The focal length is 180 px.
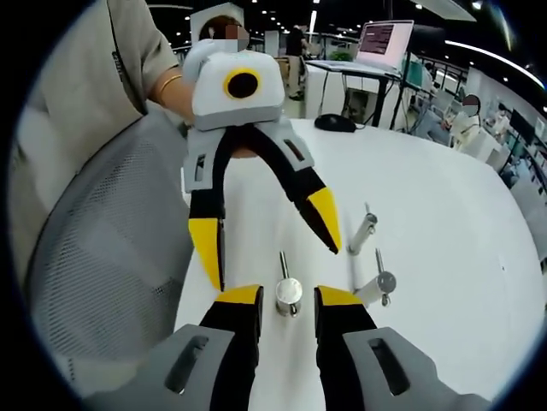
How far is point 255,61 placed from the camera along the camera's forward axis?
9.5cm

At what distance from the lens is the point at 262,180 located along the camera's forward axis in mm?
294

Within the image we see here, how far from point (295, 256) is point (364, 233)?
0.082 meters

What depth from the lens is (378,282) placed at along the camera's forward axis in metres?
0.117

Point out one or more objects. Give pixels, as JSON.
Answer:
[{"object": "lit screen", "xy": [385, 38]}]

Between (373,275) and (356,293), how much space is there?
41mm

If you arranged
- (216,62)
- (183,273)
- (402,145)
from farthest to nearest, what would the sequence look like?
1. (402,145)
2. (183,273)
3. (216,62)

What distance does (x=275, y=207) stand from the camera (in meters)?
0.254

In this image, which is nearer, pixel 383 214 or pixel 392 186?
pixel 383 214

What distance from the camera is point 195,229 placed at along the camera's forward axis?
10.8 cm

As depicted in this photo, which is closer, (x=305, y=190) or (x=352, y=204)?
(x=305, y=190)

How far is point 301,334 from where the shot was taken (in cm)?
14.6

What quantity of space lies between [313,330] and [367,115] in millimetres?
2569

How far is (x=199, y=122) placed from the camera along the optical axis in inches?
4.92

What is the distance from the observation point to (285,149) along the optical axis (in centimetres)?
14.5

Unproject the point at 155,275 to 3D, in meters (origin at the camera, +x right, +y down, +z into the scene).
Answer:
(-0.171, 0.089, 0.186)

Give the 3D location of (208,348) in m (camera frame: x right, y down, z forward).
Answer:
(-0.028, 0.053, 0.049)

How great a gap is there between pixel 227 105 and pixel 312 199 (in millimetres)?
97
